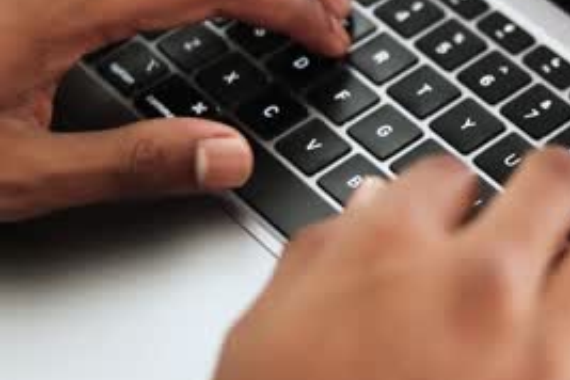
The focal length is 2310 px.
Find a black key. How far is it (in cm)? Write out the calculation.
Position in the image: (282, 195)
Opposite edges: (252, 146), (312, 223)
Apparent span = √((312 − 252)² + (223 − 146)²) = 98 px
Actual span ≈ 3.3 cm
Depth = focal length × actual span / apparent span = 2310 × 3.3 / 98 = 77.8 cm
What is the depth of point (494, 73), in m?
0.813
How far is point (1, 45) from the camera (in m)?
0.787
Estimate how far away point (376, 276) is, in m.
0.692
